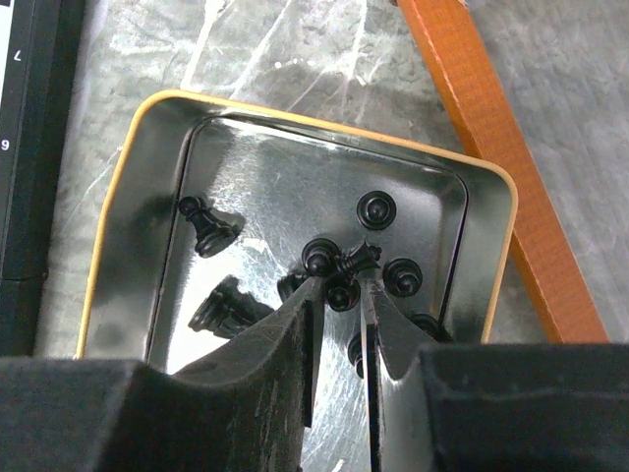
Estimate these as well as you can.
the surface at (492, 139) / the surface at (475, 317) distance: 6.3cm
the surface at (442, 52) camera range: 14.3cm
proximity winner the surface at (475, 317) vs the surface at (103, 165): The surface at (475, 317)
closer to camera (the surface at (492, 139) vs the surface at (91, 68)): The surface at (492, 139)
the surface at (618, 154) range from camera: 16.6cm
